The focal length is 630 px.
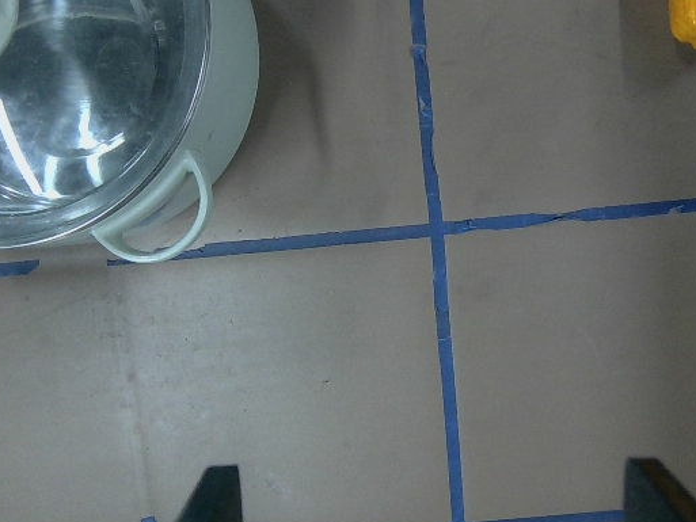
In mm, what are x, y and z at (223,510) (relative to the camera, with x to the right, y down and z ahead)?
(-26, 52, 133)

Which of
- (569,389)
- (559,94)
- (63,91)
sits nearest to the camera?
(63,91)

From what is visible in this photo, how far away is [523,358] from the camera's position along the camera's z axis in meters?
0.471

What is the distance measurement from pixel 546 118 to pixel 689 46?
4.49 inches

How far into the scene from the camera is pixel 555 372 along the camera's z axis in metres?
0.471

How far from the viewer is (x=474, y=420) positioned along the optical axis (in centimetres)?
48.0

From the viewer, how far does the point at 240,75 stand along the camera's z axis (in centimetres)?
37.7

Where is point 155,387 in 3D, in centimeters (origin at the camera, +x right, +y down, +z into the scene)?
(-14.7, 9.7, 49.4)

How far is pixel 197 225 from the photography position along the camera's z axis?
35.5 cm

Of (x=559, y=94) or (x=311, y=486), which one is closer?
(x=559, y=94)

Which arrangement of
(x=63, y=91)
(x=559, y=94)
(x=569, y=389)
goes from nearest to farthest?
1. (x=63, y=91)
2. (x=559, y=94)
3. (x=569, y=389)

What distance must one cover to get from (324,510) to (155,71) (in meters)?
0.346

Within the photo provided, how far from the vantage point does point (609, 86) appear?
43.9cm

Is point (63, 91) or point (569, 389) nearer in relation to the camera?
point (63, 91)

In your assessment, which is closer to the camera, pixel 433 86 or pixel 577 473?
pixel 433 86

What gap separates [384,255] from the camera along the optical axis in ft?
1.533

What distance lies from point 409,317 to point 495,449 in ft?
0.406

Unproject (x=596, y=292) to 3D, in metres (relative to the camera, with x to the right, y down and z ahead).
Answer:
(0.186, 0.023, 0.460)

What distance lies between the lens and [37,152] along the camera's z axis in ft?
1.344

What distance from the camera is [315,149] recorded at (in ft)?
1.508

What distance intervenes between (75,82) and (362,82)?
189 millimetres

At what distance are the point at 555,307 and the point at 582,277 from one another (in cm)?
3.0

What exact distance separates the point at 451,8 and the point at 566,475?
36.2cm
